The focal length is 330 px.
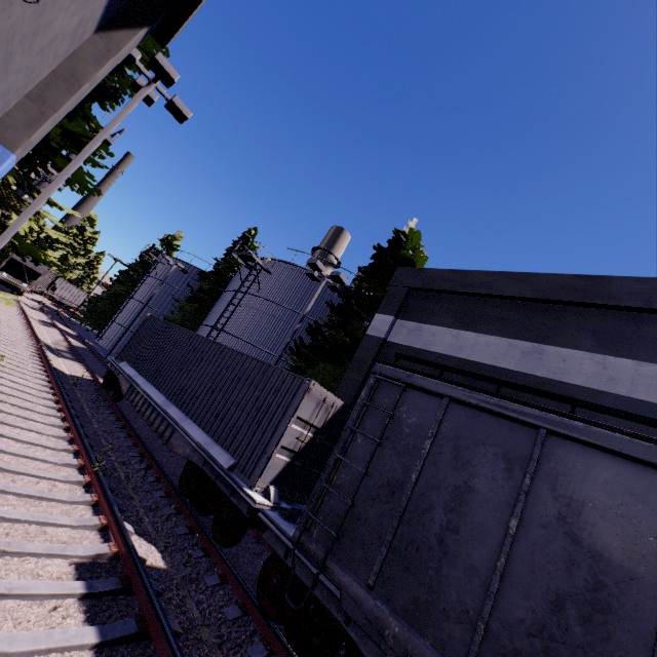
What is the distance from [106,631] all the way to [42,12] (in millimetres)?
7634

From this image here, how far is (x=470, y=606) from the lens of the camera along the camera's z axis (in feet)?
12.6

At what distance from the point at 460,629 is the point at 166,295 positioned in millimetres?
37460

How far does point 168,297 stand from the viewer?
35250mm

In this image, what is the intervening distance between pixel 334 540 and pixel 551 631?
271 centimetres

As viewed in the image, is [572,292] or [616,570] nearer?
[616,570]

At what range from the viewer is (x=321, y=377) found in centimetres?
1559

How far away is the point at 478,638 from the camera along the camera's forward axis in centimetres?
364

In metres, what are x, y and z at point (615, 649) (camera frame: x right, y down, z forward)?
(2.73, 3.06, 3.13)

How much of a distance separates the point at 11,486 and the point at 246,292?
17702mm

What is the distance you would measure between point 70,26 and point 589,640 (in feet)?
35.0

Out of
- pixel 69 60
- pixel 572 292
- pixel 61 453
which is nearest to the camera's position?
pixel 69 60

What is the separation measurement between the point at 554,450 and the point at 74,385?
15.9 metres

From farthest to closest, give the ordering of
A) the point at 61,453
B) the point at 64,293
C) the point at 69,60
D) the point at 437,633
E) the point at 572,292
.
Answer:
1. the point at 64,293
2. the point at 572,292
3. the point at 61,453
4. the point at 69,60
5. the point at 437,633

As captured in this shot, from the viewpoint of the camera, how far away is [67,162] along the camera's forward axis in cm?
1005

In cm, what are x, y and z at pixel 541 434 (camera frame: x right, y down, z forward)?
(279, 139, 430)

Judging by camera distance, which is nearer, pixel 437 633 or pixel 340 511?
pixel 437 633

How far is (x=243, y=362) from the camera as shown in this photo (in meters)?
9.59

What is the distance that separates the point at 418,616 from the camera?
160 inches

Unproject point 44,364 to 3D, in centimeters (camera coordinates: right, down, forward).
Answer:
(-1201, 154, 1390)

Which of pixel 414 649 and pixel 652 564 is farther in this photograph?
pixel 414 649

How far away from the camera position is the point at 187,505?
7.91 meters

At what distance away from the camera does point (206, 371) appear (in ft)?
34.6
